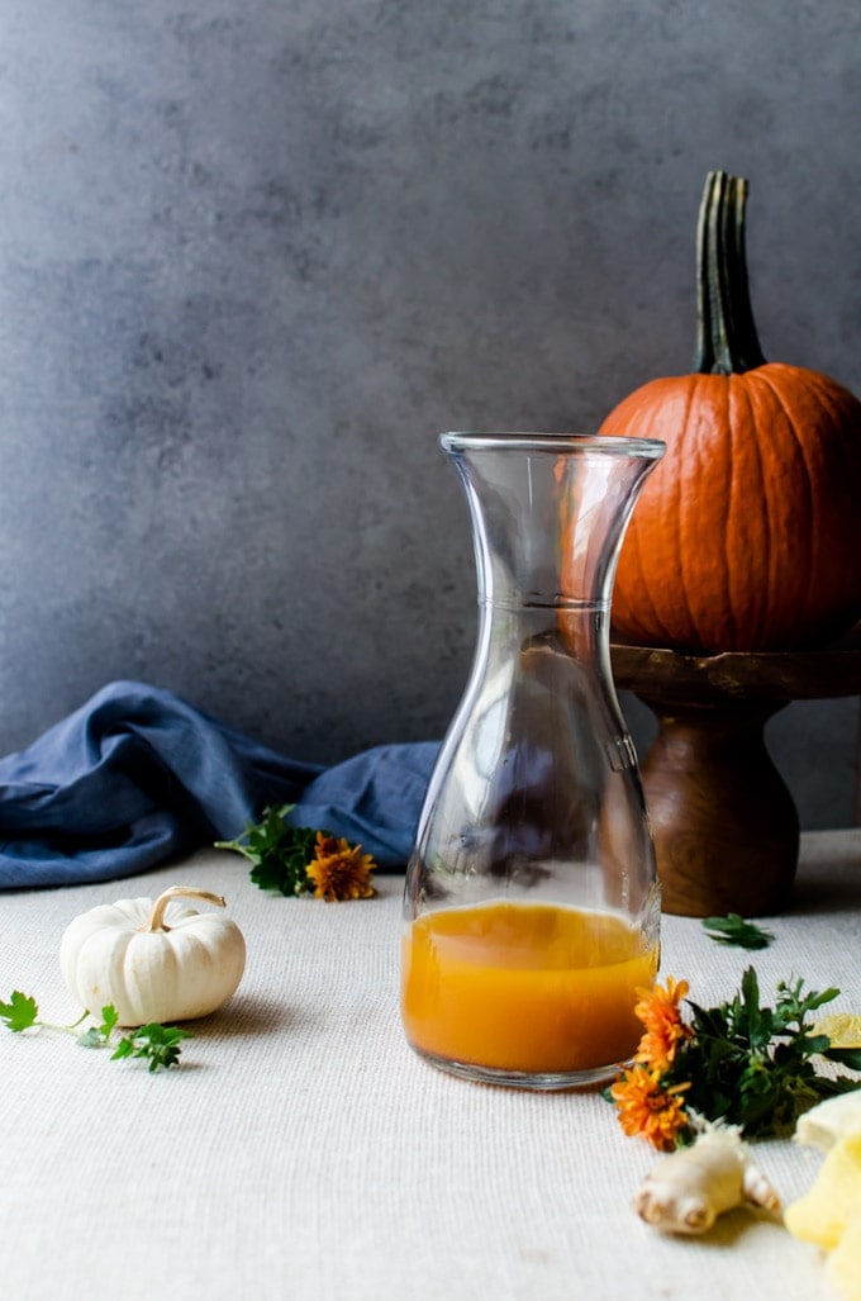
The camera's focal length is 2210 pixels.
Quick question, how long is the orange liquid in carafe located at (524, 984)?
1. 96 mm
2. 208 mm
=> 1. 96 mm
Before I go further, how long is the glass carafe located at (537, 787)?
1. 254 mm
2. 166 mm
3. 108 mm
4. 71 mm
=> 1. 254 mm
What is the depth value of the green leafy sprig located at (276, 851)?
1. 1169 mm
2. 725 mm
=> 1. 1169 mm
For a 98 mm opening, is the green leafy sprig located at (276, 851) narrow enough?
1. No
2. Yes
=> 2. Yes
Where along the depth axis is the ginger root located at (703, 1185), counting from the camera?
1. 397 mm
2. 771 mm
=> 2. 771 mm
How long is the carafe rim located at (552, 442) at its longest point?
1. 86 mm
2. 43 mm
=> 1. 86 mm
